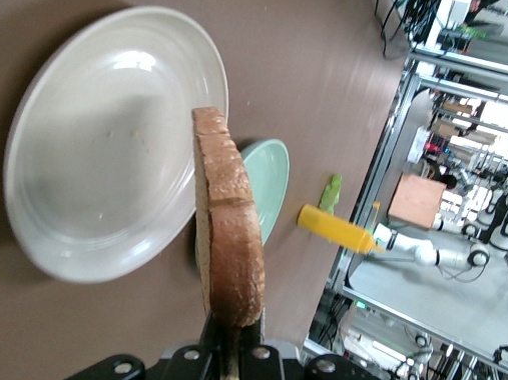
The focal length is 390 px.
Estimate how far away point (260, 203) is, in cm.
56.6
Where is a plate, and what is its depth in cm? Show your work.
Location: (99, 178)
Opposite edges: (64, 279), (157, 7)
Apparent size = √((157 − 64)² + (279 − 7)²) = 287 px
Real size ≈ 18.5 cm
Depth = focal length × real size / apparent size = 390 × 18.5 / 287 = 25.1 cm
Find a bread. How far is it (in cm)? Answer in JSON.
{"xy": [228, 228], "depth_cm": 12.6}
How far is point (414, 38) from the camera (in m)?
1.263
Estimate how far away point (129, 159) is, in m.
0.296
